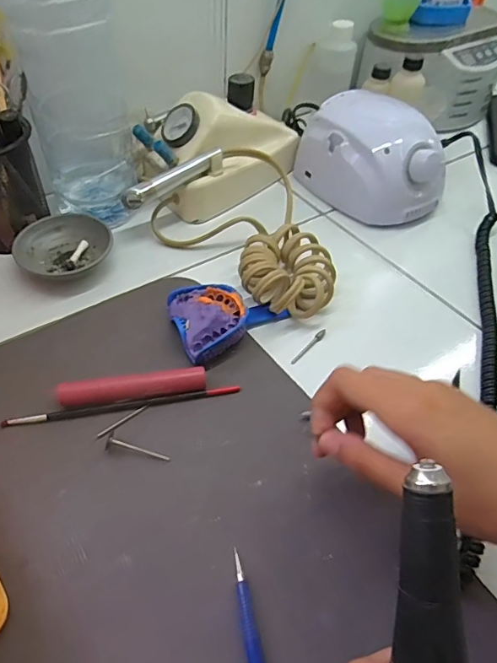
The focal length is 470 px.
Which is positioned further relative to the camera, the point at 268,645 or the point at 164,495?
the point at 164,495

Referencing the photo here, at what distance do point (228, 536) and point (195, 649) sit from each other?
0.064 metres

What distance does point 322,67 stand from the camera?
63.1 centimetres

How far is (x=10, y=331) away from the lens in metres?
0.388

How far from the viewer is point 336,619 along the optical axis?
0.791 feet

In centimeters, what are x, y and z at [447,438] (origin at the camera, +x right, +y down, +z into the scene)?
(8.9, 4.9, 21.7)

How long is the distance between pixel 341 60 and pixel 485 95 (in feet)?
0.593

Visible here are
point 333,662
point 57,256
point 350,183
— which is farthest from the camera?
point 350,183

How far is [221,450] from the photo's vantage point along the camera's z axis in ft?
1.034

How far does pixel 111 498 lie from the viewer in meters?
0.286

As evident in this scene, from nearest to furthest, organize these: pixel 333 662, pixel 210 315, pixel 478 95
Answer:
1. pixel 333 662
2. pixel 210 315
3. pixel 478 95

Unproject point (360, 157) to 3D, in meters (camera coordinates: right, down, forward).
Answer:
(0.104, -0.163, 0.487)

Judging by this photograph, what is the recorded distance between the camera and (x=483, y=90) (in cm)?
63.0

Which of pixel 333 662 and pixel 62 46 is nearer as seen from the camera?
pixel 333 662

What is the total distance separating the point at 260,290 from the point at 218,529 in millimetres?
198

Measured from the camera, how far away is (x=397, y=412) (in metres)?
0.228

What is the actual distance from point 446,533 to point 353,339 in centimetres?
23.6

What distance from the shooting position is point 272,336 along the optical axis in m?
0.394

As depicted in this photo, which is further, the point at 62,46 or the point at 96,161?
the point at 96,161

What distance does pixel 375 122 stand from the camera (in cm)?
51.1

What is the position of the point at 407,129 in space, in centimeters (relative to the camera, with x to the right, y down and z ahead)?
(15.0, -19.1, 49.9)

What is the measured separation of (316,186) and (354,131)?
0.065m

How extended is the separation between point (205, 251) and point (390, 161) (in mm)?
192
